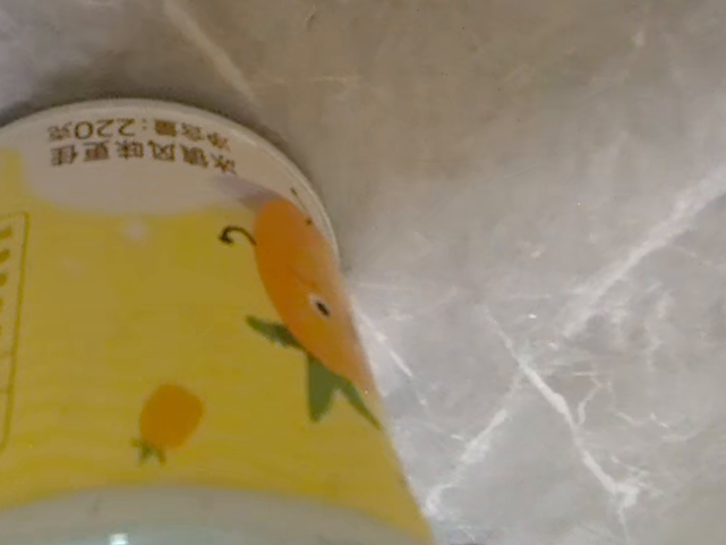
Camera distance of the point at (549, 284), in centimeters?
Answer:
Around 16.1 cm
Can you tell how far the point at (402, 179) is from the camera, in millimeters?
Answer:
Around 136 mm
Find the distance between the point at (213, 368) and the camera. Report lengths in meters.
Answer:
Around 0.079 m
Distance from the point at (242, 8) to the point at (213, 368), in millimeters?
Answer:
Around 52 mm
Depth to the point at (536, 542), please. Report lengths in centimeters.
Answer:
Around 21.7 cm
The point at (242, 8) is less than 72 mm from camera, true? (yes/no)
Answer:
No
